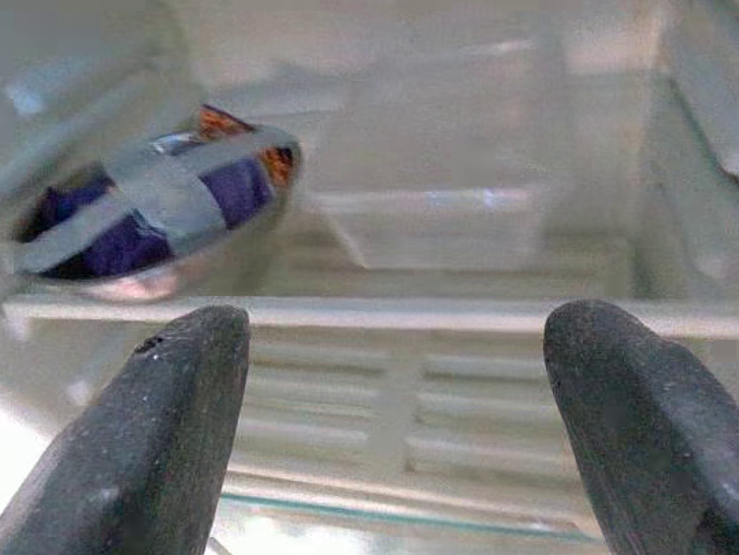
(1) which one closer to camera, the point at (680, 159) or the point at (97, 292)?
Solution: The point at (97, 292).
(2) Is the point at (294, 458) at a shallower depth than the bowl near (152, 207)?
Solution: No.
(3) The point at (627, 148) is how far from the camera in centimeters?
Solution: 40.4 centimeters.
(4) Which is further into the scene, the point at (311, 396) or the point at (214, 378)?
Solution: The point at (311, 396).
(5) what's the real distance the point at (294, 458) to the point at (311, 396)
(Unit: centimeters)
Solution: 4.8 centimeters.
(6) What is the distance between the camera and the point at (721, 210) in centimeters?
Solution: 27.6 centimeters.
